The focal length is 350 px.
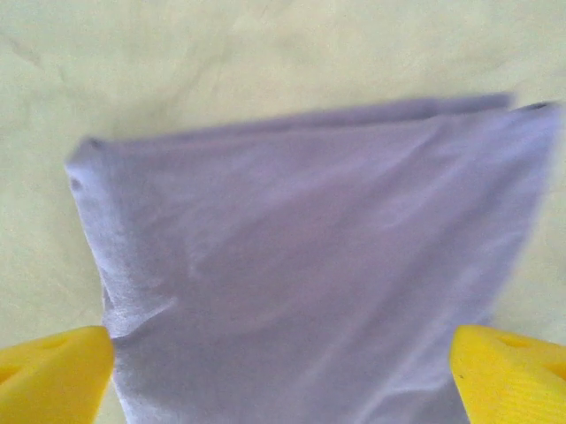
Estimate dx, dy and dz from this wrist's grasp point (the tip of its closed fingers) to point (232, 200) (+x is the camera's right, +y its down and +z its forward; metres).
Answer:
(-0.021, -0.040, 0.059)

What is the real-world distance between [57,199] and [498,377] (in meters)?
0.15

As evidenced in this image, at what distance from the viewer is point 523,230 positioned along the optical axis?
0.23 m

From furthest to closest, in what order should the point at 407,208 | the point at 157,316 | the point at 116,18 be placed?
the point at 407,208 → the point at 157,316 → the point at 116,18

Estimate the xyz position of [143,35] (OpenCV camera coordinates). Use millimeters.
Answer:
(-49, -65, 126)

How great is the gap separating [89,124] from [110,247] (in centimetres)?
4.7

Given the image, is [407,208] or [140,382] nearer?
[140,382]

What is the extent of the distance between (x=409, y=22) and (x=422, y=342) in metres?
0.18

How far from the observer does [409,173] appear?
0.18 metres

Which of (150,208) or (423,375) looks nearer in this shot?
(150,208)

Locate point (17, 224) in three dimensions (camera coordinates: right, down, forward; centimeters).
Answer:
(-9.5, 0.4, 12.5)

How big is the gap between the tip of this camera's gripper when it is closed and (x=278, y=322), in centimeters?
8.0

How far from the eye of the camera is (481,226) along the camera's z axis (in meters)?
0.21

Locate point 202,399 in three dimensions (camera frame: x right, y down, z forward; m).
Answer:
(-0.035, 0.088, 0.162)

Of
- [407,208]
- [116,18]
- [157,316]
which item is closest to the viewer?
[116,18]

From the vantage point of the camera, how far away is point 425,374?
0.703 ft

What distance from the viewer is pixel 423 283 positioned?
0.20 m

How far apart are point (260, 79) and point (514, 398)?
132 mm

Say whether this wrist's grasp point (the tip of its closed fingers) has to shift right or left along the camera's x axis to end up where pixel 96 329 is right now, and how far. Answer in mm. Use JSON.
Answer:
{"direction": "left", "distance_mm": 47}

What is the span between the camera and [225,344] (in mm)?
162

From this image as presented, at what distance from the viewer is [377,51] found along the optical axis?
16.0 centimetres

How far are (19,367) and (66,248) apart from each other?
0.235 feet

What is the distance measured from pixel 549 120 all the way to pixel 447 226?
3.75 inches

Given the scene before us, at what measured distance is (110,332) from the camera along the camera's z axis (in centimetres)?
14.4

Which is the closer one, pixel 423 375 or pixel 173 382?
pixel 173 382

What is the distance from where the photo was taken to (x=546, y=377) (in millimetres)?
63

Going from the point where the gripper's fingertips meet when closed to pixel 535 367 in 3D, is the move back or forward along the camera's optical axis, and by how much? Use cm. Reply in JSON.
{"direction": "back", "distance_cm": 2.6}
